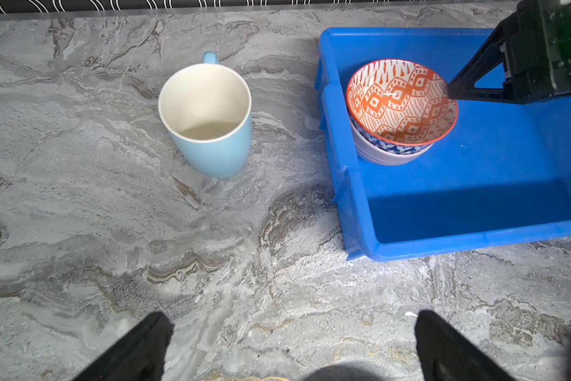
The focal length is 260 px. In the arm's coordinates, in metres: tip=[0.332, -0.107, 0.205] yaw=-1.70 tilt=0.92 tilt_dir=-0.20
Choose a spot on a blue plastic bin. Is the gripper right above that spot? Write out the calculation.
Blue plastic bin: pixel (490, 240)
Where the gripper would land: (274, 319)
Gap right in the picture ≈ 0.180 m
Gap up in the picture ≈ 0.057 m
Picture right, in the arm's axes = (cos(yaw), sin(yaw)) = (cos(-1.70), sin(-1.70)) = (-0.129, -0.992)
Picture up, in the arm's axes = (-sin(yaw), cos(yaw)) = (0.992, -0.129)
Move = gap right * picture right + gap up * picture up = 0.180 * (-0.129, -0.992) + 0.057 * (0.992, -0.129) = (0.033, -0.186) m
Target = tip + move = (0.332, -0.107) + (0.033, -0.186) = (0.365, -0.293) m
Length of the move = sqrt(0.033^2 + (-0.186)^2) = 0.189 m
Lined up (within 0.02 m)? 0.189 >= 0.02, so no
